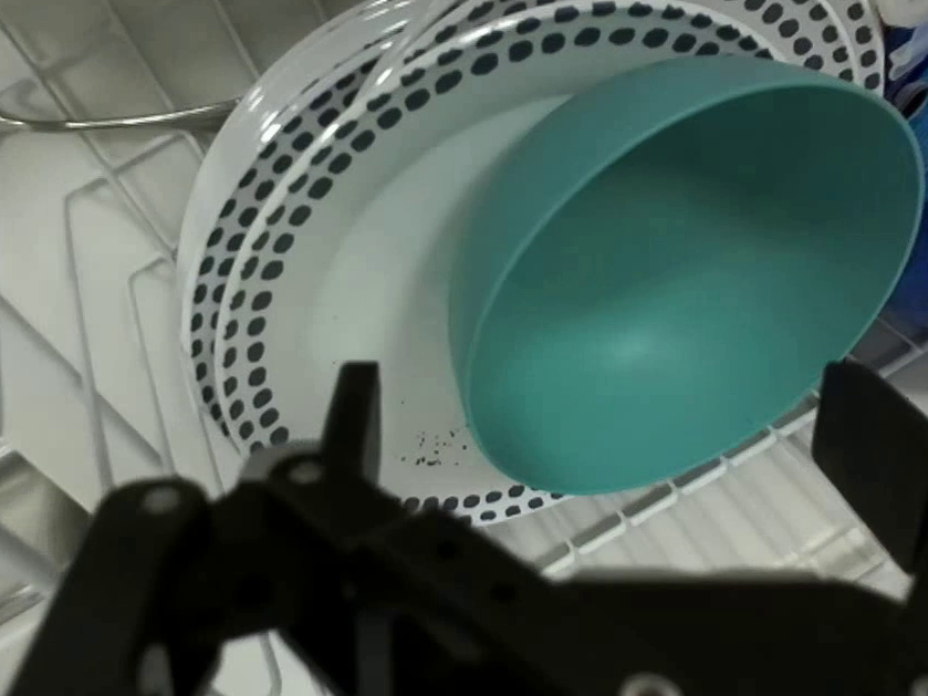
> Would you say the bowl is wider than 280 mm? Reply YES or NO.
NO
